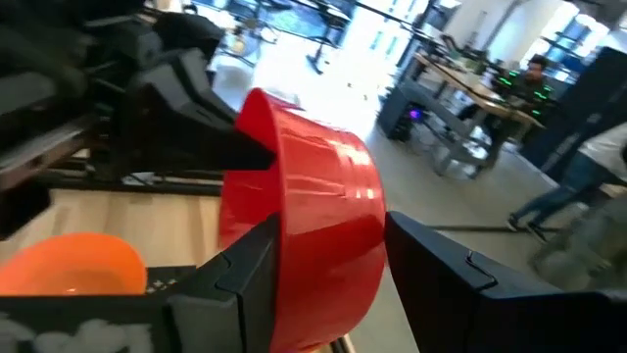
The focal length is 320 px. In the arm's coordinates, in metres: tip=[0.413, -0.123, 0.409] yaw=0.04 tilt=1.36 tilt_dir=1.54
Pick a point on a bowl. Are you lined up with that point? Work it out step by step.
Bowl: at (313, 235)
Going straight down, the gripper lands at: (343, 230)
Offset right in the image ≈ -0.011 m
Offset up in the image ≈ -0.009 m
Image right, in the arm's axes = (cos(yaw), sin(yaw)) = (cos(0.04), sin(0.04)) = (0.999, 0.040)
Image up, in the arm's axes = (-sin(yaw), cos(yaw)) = (-0.040, 0.999)
Move = offset right × image right + offset up × image up = -0.011 × (0.999, 0.040) + (-0.009) × (-0.040, 0.999) = (-0.011, -0.009) m
Goal = tip + move = (0.413, -0.123) + (-0.011, -0.009) = (0.402, -0.132) m
Length of the move = √((-0.011)² + (-0.009)²) = 0.014 m
Lined up (within 0.02 m)? 0.014 < 0.02, so yes
